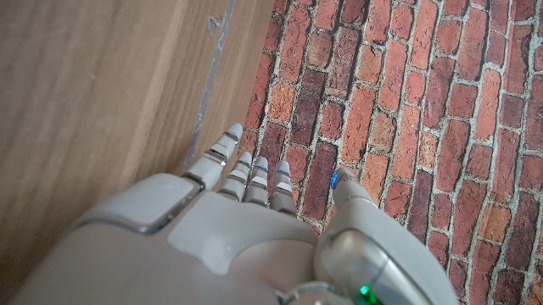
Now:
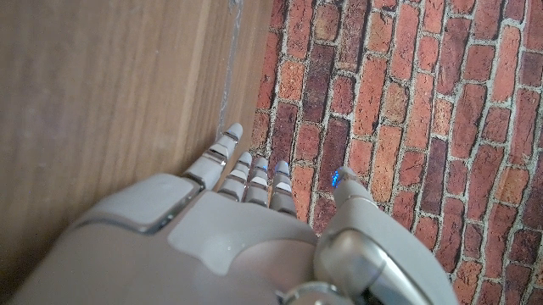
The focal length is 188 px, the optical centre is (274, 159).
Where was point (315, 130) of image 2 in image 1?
[302, 153]
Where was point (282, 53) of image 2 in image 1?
[274, 75]
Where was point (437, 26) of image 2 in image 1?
[424, 63]
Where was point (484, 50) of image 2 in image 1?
[467, 89]
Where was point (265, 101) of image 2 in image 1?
[254, 119]
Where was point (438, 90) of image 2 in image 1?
[424, 123]
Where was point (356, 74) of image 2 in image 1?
[346, 102]
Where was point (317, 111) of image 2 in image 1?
[306, 134]
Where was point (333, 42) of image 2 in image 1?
[325, 69]
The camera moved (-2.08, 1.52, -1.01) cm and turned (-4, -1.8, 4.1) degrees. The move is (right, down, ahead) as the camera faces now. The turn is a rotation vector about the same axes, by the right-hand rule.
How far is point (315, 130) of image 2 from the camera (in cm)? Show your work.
Same point in image 1: (302, 153)
Lens distortion: small
With the camera's turn undone = (302, 153) rotated by (4, 1.8, -4.1) degrees = (307, 138)
Disparity in x = 307 − 315 = -8 px, too small to triangulate
Depth by eye ≈ 48.5 cm
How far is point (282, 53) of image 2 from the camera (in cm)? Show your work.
Same point in image 1: (274, 75)
Lens distortion: small, but non-square pixels can throw off triangulation
Depth by eye ≈ 48.0 cm
